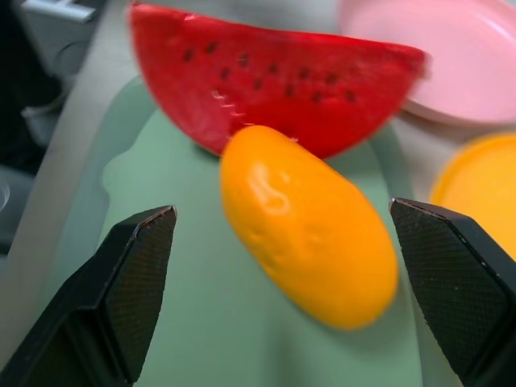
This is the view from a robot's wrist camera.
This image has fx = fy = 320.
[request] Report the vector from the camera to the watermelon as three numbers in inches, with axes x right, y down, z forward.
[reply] (-0.7, -2.5, 7.0)
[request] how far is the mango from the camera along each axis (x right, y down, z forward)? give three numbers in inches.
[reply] (1.0, 0.6, 5.2)
